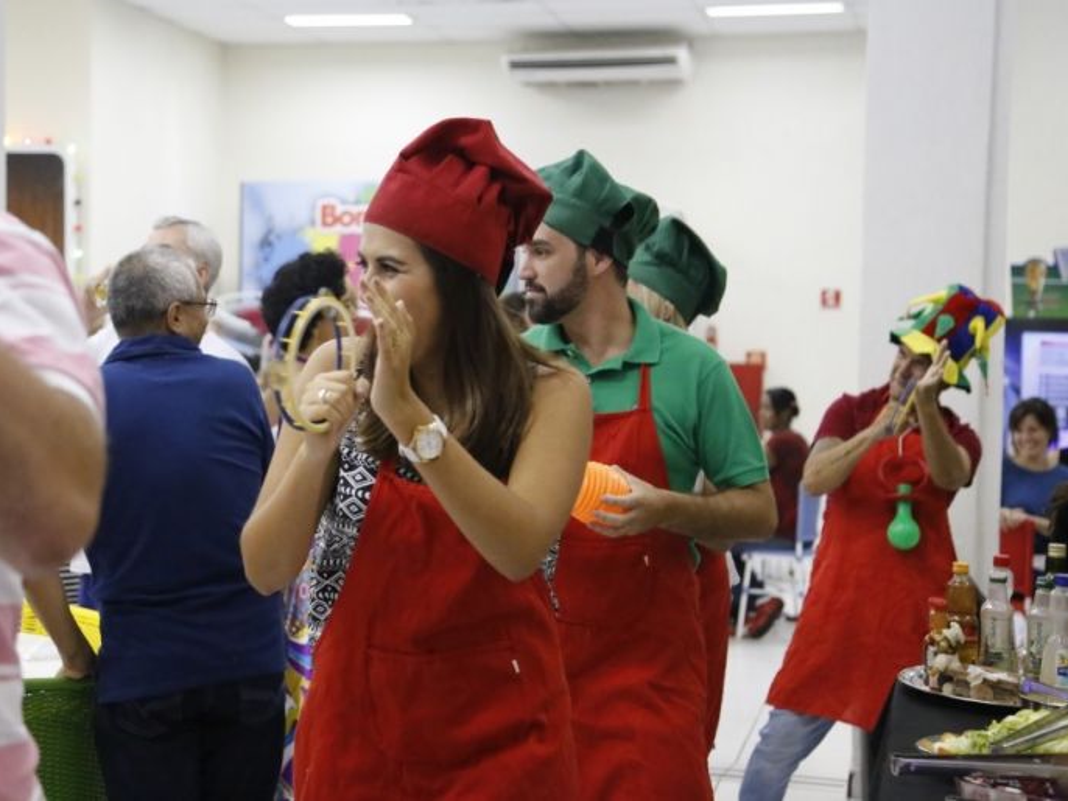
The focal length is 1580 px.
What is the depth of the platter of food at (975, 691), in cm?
332.4
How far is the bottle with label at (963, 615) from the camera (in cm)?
374.0
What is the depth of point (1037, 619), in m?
3.516
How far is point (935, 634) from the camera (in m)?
3.695
